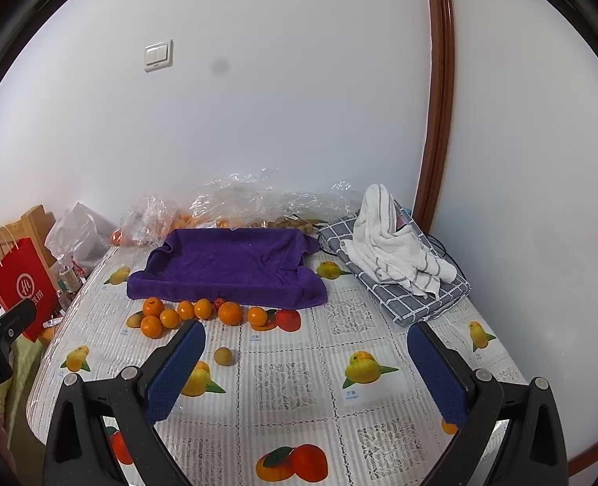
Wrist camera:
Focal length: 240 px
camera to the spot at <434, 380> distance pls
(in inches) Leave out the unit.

3

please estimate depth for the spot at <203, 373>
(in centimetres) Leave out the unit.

29

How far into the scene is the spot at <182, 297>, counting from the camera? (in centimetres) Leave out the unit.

41

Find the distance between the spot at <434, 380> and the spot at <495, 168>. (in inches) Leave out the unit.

23

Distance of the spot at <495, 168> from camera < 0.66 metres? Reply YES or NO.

YES.

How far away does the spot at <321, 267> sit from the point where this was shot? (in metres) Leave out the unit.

0.52

